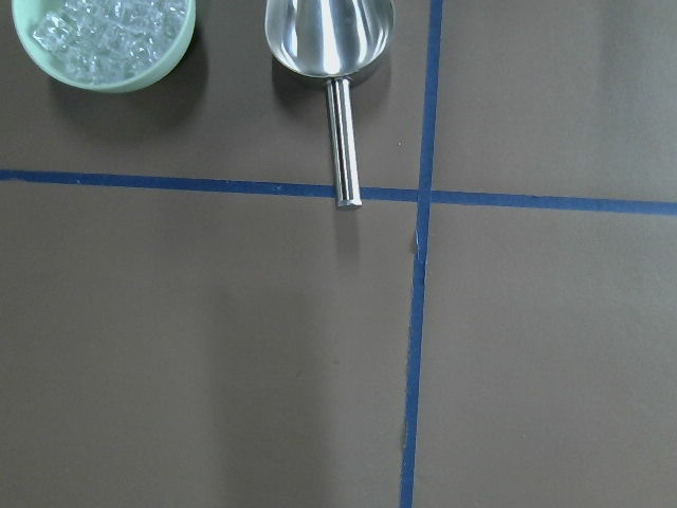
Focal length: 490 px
- depth to the point at 421,489: 390 mm
- the point at 60,439 z distance from camera: 406 mm
- measured depth of the point at 213,447: 399 mm
- the point at 638,71 distance from viewpoint: 387 mm
- camera range to the point at 90,114: 410 mm
